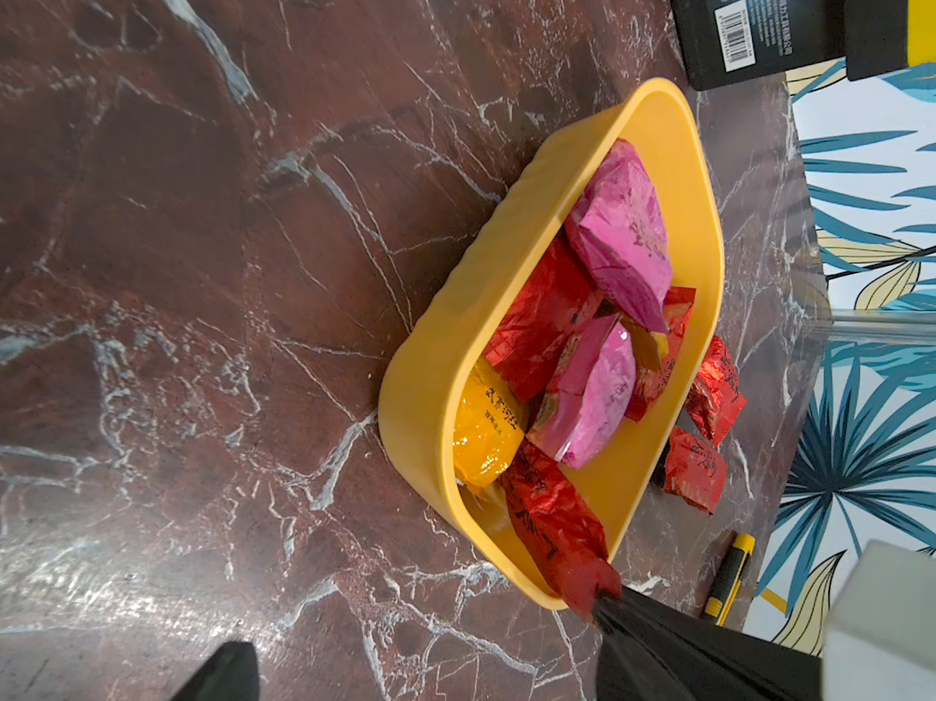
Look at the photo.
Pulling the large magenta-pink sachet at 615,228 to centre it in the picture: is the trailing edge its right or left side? Right
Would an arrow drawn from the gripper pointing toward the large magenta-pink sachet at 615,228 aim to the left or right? Right
